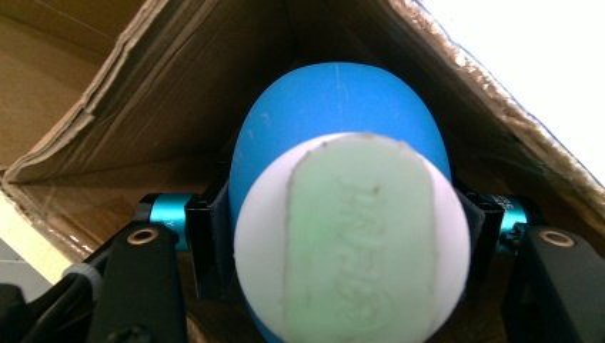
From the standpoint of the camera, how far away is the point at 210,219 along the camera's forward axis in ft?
0.261

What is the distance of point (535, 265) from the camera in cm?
6.5

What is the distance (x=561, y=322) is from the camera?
0.053 m

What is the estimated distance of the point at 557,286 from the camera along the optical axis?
0.191 ft

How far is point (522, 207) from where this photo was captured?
8.5 cm

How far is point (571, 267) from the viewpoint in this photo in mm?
62

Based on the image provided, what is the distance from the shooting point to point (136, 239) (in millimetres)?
71

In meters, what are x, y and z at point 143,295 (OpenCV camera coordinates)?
(-0.029, 0.022, 0.056)

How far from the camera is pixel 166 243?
2.71 inches

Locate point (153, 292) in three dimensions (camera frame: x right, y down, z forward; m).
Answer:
(-0.028, 0.022, 0.057)
